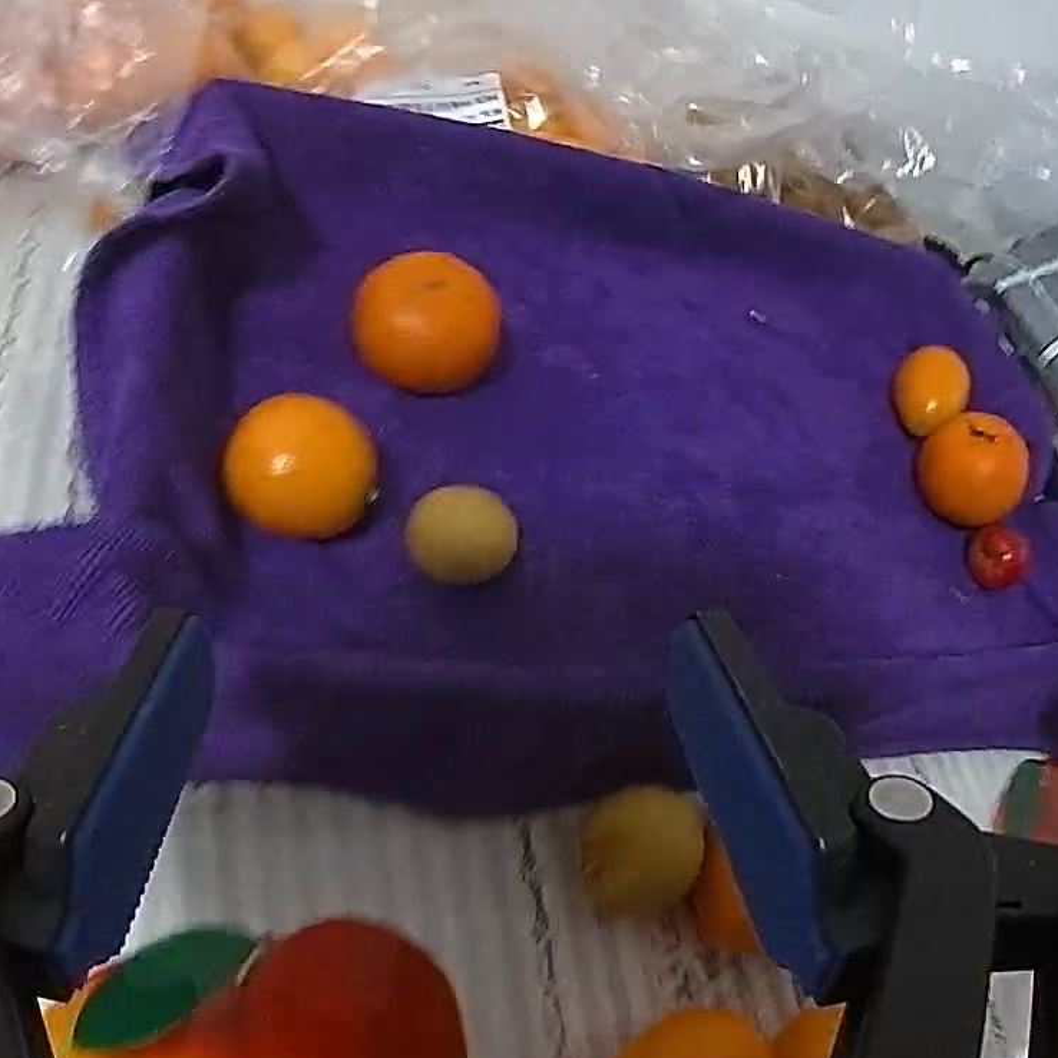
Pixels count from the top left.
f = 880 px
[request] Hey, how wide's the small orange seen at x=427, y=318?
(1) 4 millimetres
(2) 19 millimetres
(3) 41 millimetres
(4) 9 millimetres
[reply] (3) 41 millimetres
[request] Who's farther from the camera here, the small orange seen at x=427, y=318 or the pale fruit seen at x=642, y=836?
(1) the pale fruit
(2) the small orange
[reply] (2) the small orange
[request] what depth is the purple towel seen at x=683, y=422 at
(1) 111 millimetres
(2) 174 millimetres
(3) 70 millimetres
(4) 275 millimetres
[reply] (4) 275 millimetres
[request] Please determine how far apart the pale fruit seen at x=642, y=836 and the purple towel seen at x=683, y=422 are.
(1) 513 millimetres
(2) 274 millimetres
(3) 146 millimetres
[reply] (3) 146 millimetres
